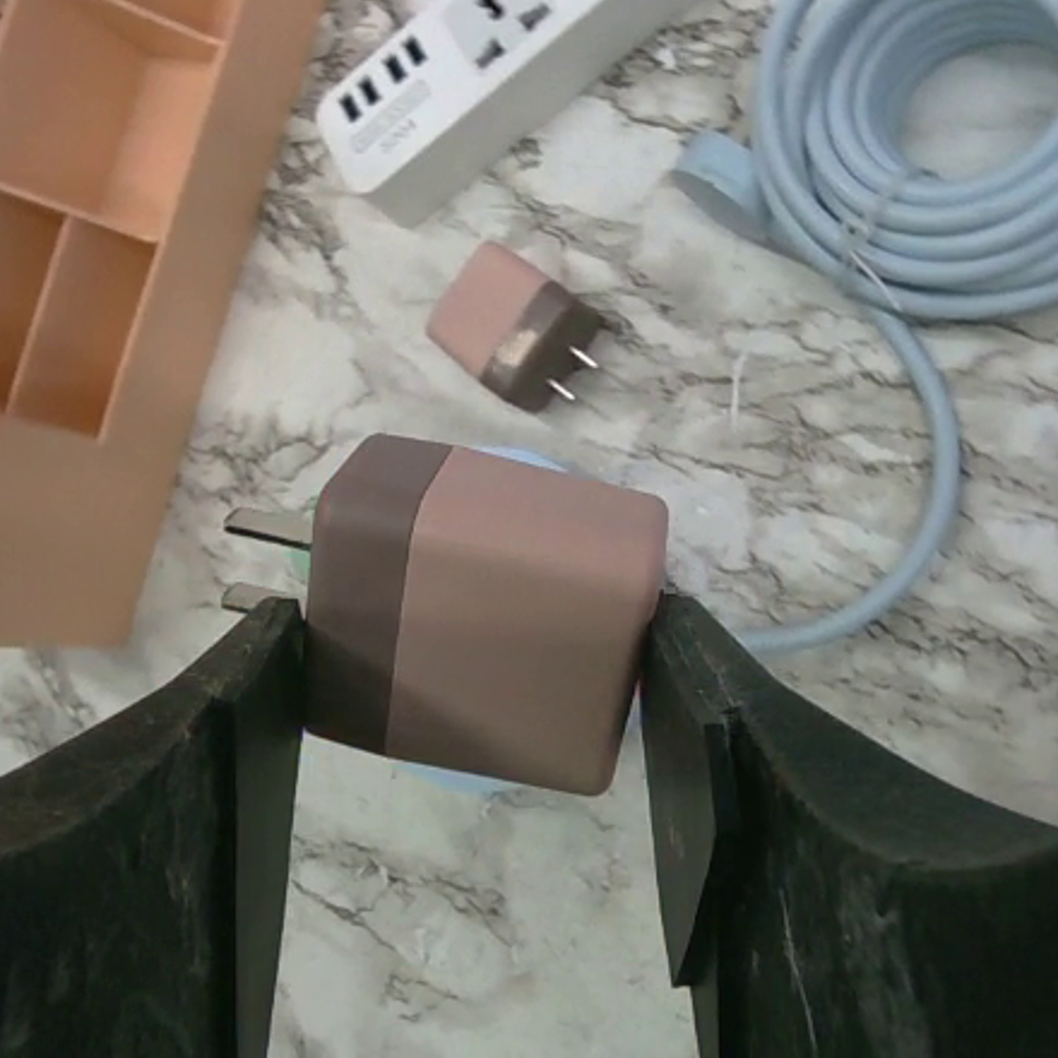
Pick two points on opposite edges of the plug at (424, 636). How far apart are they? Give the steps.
Physical size ≈ 4.3 cm
Edges: (395, 758), (469, 449)
Size in pixels = √((469 - 395)² + (758 - 449)²) = 318 px
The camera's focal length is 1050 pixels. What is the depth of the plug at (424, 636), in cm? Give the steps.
Depth = focal length · physical size / size in pixels = 1050 · 4.3 / 318 = 14.2 cm
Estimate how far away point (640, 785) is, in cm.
32.6
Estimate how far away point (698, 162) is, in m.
0.309
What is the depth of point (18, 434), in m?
0.361
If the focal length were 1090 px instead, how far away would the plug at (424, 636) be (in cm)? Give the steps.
Depth = focal length · physical size / size in pixels = 1090 · 4.3 / 318 = 14.7 cm
